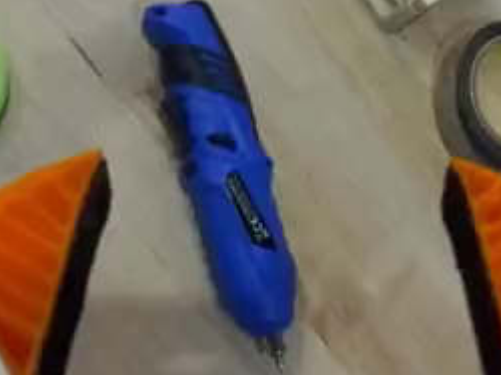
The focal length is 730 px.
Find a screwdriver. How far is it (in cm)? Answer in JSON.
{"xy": [219, 179], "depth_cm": 41.5}
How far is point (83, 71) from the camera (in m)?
0.438
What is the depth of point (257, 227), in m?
0.413
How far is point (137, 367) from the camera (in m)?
0.419
